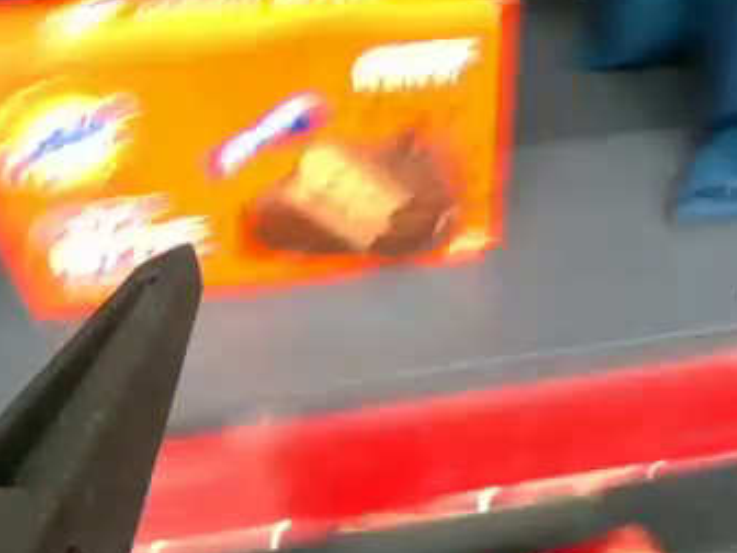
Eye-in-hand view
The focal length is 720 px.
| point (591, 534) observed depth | 60.6 centimeters |
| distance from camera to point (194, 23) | 21.7 centimeters |
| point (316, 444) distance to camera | 23.4 centimeters |
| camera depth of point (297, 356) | 25.1 centimeters |
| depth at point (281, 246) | 26.7 centimeters |
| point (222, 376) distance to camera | 24.8 centimeters |
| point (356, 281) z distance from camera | 27.6 centimeters |
